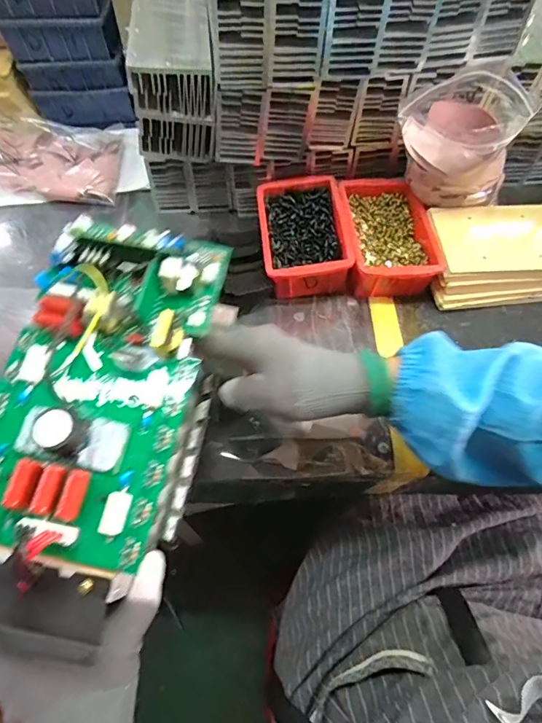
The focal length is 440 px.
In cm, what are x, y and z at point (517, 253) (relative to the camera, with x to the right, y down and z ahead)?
(27.3, -12.0, 48.5)

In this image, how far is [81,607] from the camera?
253 millimetres

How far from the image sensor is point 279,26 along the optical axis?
383 millimetres

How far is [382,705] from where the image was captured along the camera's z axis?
0.36 meters

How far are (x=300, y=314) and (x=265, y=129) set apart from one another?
20.4 centimetres

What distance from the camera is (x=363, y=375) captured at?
0.32 m

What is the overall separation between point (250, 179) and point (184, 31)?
16.5cm

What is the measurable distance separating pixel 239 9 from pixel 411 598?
0.58 m

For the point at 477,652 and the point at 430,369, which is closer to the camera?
the point at 430,369

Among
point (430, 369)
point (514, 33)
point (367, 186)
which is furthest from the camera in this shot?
point (367, 186)

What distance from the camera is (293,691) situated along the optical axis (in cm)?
43.3

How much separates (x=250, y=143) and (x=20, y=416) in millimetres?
371

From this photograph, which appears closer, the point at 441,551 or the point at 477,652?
the point at 477,652

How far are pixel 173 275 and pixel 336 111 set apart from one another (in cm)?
30.2

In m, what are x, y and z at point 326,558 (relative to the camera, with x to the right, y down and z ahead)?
(0.067, 0.237, 0.527)

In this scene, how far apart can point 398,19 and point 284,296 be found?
0.28m

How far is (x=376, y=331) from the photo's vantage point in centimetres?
49.8

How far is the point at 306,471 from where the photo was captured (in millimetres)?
427

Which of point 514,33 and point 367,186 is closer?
point 514,33

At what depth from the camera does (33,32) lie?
1.787 feet

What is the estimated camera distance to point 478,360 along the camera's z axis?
1.048 ft

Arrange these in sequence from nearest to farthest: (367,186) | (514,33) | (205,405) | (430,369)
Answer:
1. (430,369)
2. (205,405)
3. (514,33)
4. (367,186)

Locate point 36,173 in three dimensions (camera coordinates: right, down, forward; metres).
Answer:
(-0.309, -0.248, 0.578)
